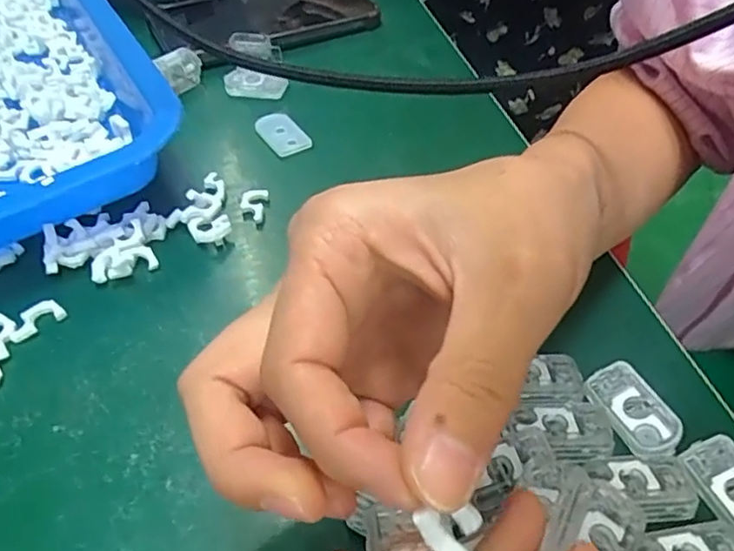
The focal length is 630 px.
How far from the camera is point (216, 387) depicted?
0.15m

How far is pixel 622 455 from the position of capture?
0.714 feet

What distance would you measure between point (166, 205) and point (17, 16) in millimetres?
206

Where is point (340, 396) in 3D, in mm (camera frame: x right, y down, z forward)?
(-6, 26, 134)

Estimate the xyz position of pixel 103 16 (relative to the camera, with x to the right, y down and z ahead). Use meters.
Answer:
(-0.149, -0.147, 0.361)

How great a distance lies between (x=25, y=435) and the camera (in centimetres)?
23.1

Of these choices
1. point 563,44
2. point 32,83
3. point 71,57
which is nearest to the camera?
point 32,83

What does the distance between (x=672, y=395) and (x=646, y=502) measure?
0.148 feet

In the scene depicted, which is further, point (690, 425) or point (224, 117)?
point (224, 117)

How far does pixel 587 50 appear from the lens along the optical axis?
0.62 m

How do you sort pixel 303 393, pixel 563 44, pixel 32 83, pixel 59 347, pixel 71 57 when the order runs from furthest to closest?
pixel 563 44 > pixel 71 57 > pixel 32 83 > pixel 59 347 > pixel 303 393

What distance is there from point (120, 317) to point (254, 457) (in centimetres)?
15.3

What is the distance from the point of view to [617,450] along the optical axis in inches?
8.63

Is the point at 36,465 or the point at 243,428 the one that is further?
the point at 36,465

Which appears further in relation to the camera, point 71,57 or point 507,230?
point 71,57

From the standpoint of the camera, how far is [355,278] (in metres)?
0.14

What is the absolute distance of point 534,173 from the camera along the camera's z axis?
158 mm

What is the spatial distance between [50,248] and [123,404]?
87 mm

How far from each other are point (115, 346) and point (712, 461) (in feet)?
0.75

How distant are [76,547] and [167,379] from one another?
6.7 centimetres

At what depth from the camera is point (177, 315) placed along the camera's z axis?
0.886ft

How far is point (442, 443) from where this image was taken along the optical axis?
122 mm

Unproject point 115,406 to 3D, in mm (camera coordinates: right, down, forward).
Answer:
(-95, 50, 238)
